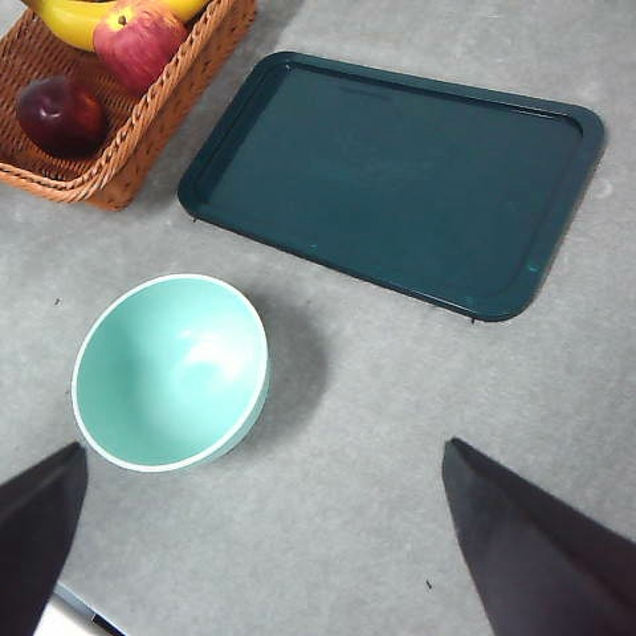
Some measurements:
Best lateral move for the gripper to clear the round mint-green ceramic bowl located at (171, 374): right.
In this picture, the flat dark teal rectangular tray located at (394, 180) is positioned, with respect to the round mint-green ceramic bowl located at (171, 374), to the right.
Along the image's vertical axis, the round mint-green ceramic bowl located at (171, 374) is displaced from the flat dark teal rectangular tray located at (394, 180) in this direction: down.
